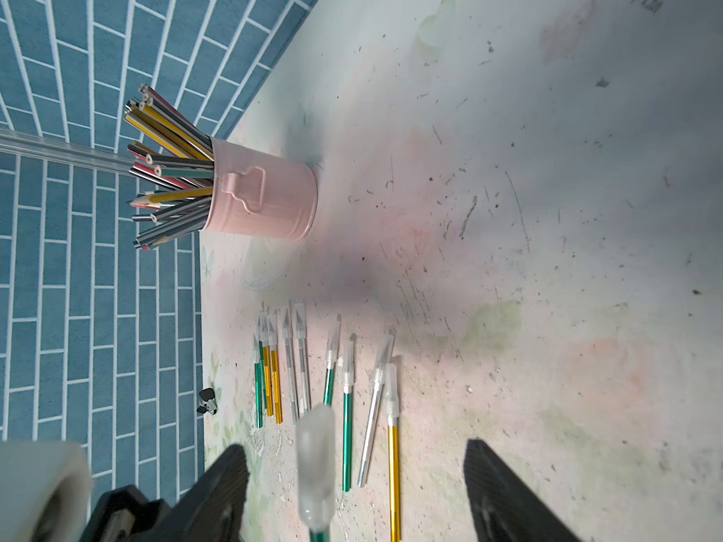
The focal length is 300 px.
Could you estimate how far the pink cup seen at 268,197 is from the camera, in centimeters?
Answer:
31.8
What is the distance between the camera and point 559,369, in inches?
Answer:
6.9
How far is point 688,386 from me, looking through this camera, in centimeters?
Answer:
14.0
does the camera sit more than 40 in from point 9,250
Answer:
no
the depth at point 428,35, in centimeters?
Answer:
25.2
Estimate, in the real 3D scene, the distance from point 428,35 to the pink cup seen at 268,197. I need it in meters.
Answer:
0.195
